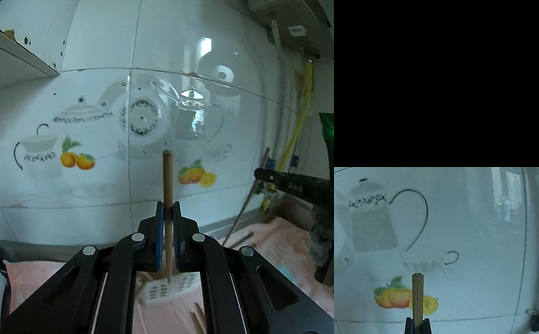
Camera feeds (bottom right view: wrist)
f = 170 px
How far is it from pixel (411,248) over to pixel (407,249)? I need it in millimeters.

Approximately 6 mm.

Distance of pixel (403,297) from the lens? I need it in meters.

0.251 m from the camera.

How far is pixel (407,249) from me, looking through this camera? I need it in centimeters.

Roughly 23.1 cm from the viewpoint.

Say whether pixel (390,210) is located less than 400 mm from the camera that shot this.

yes

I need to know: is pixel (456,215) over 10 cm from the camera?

yes

